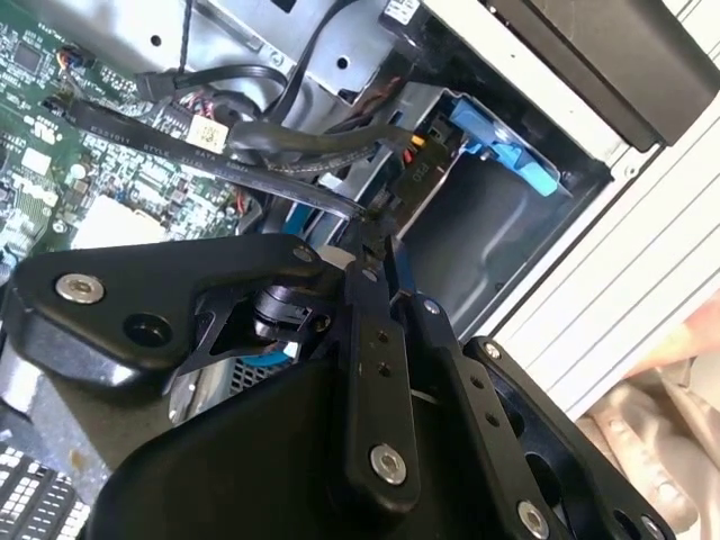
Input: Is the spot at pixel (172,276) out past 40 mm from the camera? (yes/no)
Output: Yes
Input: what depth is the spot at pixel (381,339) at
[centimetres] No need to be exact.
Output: About 9 cm from the camera.
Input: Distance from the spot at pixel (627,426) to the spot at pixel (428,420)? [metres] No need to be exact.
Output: Roughly 0.62 m in a straight line.
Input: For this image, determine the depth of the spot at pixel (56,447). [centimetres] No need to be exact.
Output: Roughly 6 cm.
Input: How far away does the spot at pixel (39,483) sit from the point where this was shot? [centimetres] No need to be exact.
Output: That's 32 cm.
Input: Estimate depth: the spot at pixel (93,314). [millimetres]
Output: About 65 mm from the camera.
